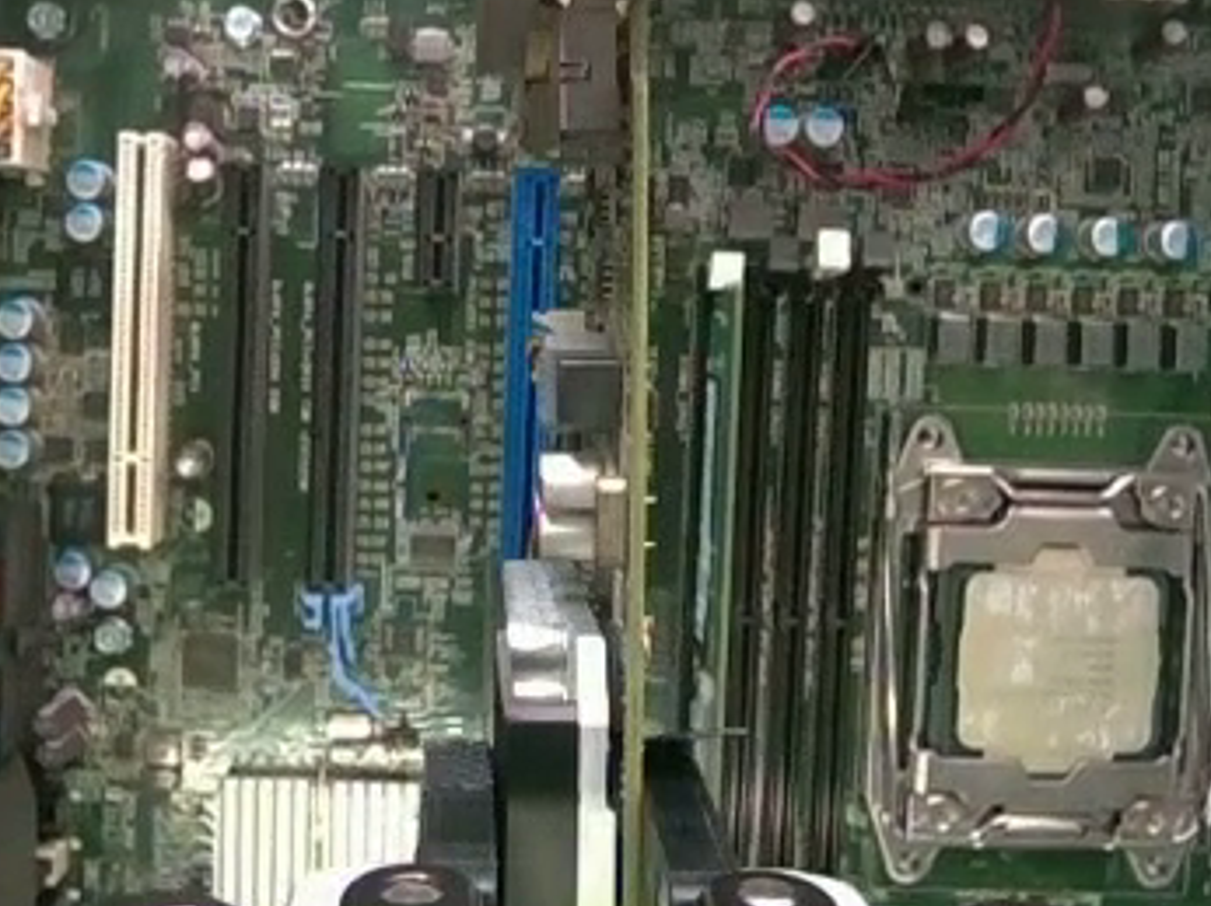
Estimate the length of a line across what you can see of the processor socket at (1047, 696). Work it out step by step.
True size ≈ 8.3 cm
Edge pixels: (1043, 848), (1054, 471)
Size in pixels = √((1054 − 1043)² + (848 − 471)²) = 377 px
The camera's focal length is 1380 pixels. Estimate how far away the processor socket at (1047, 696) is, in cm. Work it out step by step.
Distance = focal length × true size ÷ size in pixels = 1380 × 8.3 ÷ 377 = 30.4 cm
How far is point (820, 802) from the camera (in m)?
0.300
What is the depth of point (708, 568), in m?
0.297
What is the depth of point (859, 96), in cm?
29.5
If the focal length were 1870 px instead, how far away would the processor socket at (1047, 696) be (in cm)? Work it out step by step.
Distance = focal length × true size ÷ size in pixels = 1870 × 8.3 ÷ 377 = 41.2 cm
